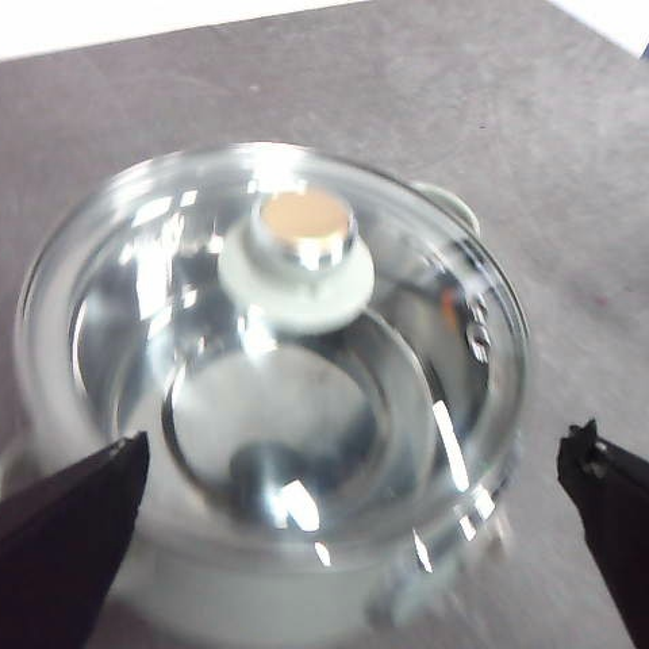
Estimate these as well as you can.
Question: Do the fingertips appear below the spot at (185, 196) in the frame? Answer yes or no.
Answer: Yes.

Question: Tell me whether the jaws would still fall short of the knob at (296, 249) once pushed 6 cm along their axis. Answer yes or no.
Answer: Yes.

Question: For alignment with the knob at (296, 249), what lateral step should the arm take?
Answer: 2.5 cm to the left.

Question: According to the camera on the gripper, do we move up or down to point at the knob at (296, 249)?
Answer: Up.

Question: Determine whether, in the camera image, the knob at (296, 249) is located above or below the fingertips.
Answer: Above.

